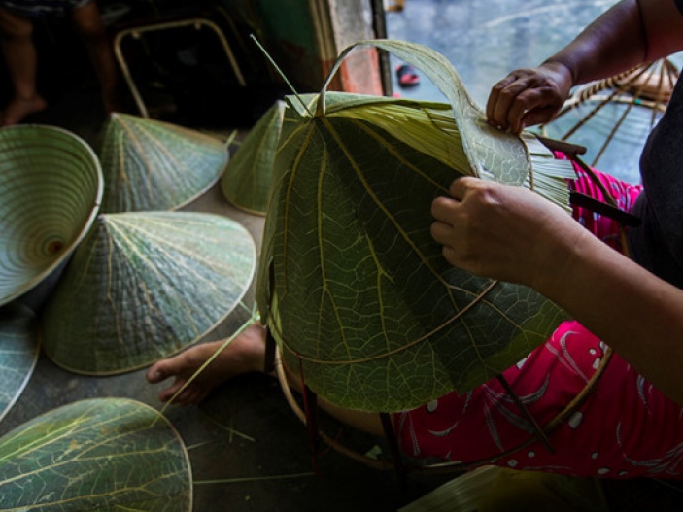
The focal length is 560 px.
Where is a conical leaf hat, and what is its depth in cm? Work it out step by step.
Location: (388, 252)
Edge pixels: (388, 42), (402, 409)
Apparent size = √((402 − 388)² + (409 − 42)²) = 367 px
Actual size ≈ 38.7 cm
Depth = focal length × actual size / apparent size = 560 × 38.7 / 367 = 59.1 cm
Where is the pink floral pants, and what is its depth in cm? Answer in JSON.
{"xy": [594, 426], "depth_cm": 68.9}
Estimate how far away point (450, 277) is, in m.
0.584
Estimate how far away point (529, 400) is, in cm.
69.6
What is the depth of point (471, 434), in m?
0.706
